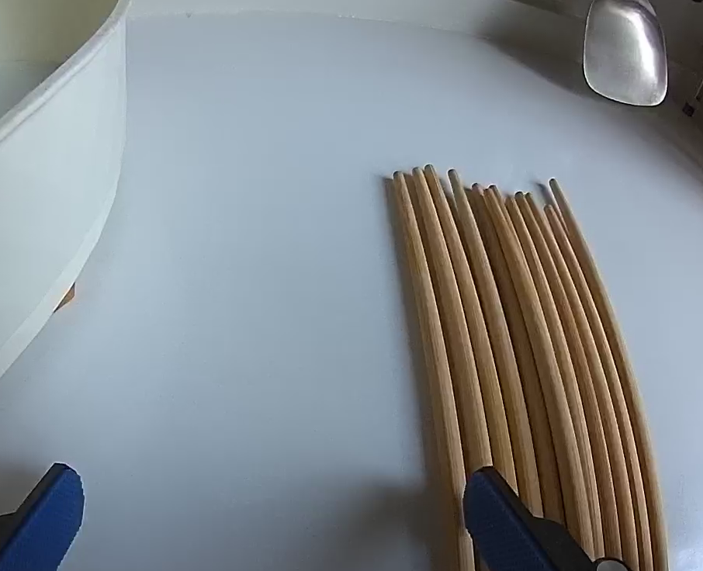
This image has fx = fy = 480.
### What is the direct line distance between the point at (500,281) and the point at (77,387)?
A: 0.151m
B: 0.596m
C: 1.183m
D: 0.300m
A: 0.151m

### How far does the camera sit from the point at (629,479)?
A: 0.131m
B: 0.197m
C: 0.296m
A: 0.131m

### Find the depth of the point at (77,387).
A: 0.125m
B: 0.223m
A: 0.125m

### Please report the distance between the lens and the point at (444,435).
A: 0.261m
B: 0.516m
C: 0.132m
C: 0.132m

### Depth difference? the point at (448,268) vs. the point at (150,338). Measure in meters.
0.031m

